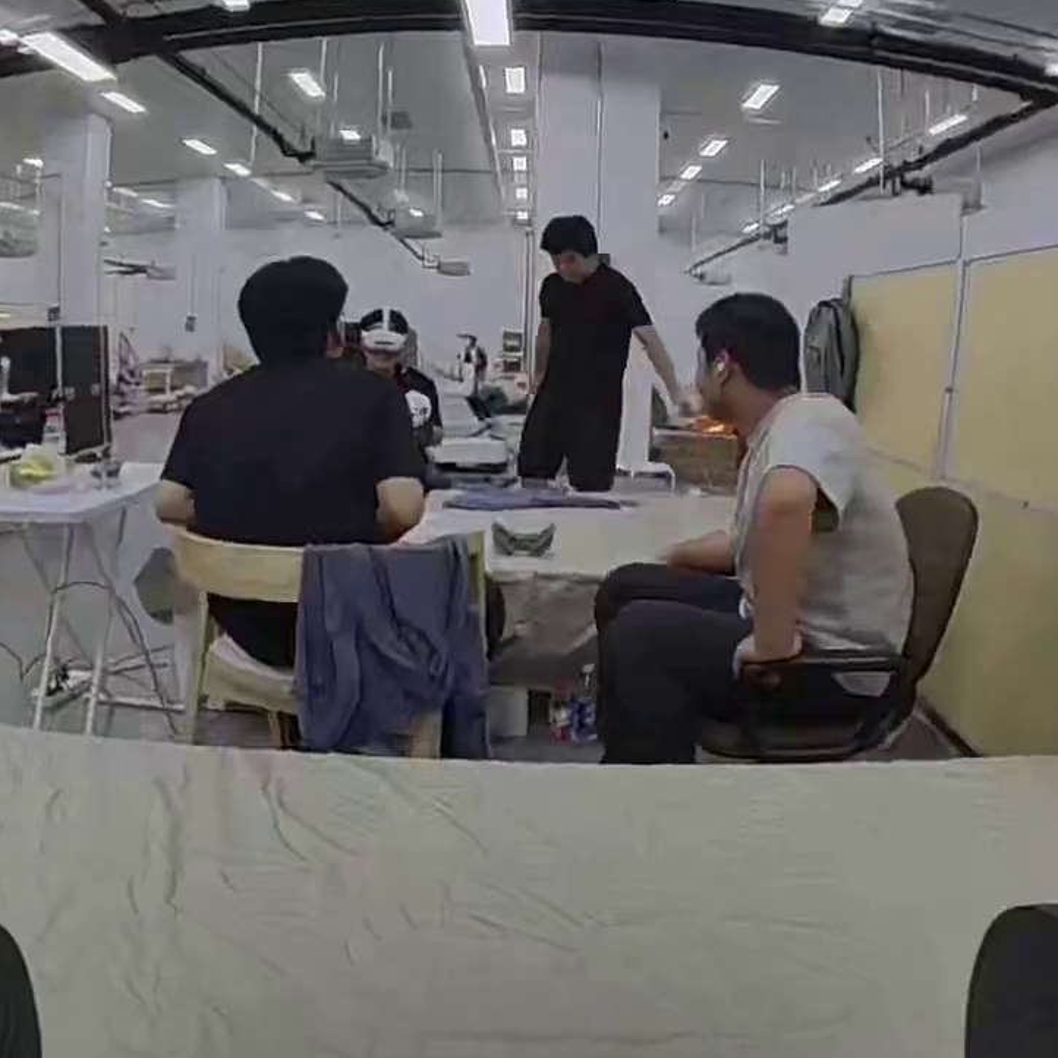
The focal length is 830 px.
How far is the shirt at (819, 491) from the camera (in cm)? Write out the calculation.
Physical size ≈ 45.0 cm
Edge pixels: (816, 394), (825, 650)
Size in pixels = √((825 - 816)² + (650 - 394)²) = 256 px
Depth = focal length × physical size / size in pixels = 830 × 45.0 / 256 = 145.9 cm
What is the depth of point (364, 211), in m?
7.418
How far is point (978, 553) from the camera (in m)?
2.082
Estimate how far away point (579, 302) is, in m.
3.384
